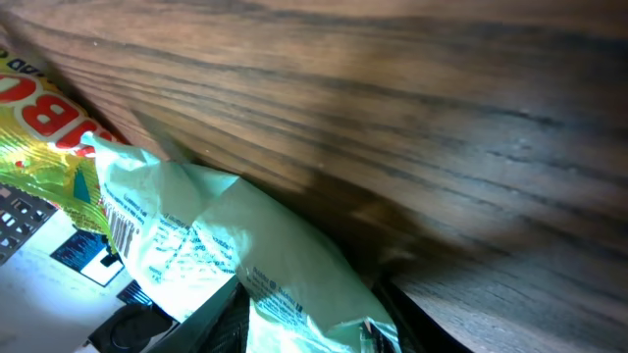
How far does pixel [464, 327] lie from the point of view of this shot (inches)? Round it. 3in
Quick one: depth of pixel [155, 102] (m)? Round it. 0.10m
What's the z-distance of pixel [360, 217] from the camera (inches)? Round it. 3in
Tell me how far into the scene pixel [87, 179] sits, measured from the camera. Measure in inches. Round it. 7in
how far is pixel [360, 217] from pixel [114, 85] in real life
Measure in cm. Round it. 10cm
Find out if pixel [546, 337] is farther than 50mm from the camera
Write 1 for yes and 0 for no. 1
